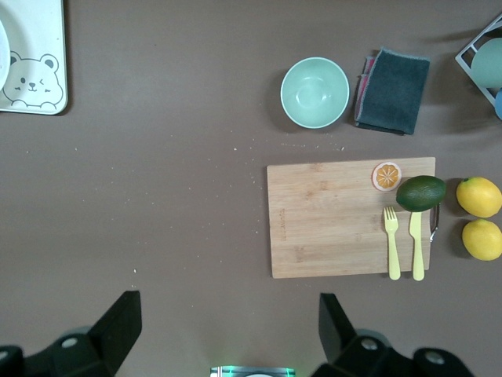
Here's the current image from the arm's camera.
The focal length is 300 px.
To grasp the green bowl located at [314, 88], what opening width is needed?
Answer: 11.7 centimeters
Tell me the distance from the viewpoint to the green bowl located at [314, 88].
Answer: 55.9 centimeters
